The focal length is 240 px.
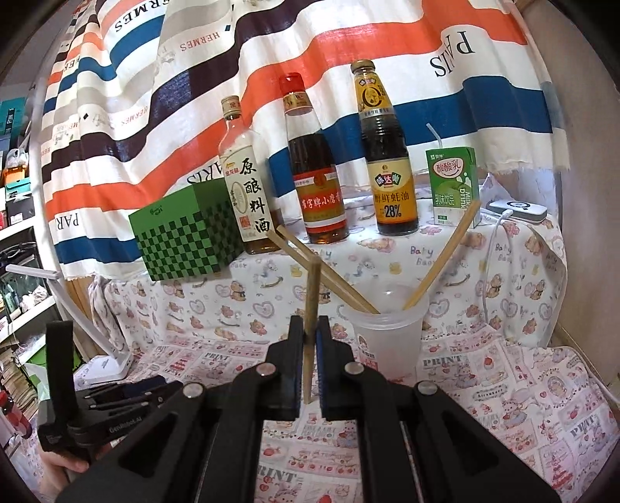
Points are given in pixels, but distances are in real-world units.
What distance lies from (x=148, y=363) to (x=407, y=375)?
478 millimetres

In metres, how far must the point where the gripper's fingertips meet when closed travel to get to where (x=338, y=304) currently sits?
0.207

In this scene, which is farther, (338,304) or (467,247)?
(338,304)

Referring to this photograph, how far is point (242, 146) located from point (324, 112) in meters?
0.128

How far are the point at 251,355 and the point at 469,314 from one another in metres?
0.350

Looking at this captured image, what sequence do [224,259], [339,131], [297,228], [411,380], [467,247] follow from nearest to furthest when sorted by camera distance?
[411,380]
[467,247]
[339,131]
[224,259]
[297,228]

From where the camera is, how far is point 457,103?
233 mm

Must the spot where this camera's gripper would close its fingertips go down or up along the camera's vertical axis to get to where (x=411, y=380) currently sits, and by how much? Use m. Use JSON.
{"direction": "down", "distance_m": 0.105}

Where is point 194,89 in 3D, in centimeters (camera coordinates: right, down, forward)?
(-20.2, -30.6, 30.2)

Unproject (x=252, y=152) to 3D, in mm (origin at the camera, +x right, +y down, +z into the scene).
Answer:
(-78, -153, 301)

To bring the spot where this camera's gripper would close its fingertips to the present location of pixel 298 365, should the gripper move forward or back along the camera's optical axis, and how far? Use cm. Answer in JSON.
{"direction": "back", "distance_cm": 4.5}

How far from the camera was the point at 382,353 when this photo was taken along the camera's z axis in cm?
23.5

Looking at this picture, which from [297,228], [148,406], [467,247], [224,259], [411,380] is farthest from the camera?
[297,228]

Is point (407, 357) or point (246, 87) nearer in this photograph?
point (407, 357)

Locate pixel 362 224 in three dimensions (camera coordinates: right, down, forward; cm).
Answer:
(8.7, -6.0, 37.0)

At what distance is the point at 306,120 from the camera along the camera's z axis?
287mm

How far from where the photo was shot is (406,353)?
0.235 metres

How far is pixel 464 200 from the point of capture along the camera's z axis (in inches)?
9.93

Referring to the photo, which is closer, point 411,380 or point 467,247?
point 411,380

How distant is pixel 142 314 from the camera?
0.455 meters

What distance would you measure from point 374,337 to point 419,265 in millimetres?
117

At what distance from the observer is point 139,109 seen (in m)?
0.348

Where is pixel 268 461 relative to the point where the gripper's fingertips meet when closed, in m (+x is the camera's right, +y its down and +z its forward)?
(-0.041, 0.163, 0.042)

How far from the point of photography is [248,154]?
0.302m

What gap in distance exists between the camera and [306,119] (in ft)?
0.940

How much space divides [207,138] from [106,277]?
0.417 meters

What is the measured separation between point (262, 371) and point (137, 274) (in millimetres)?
517
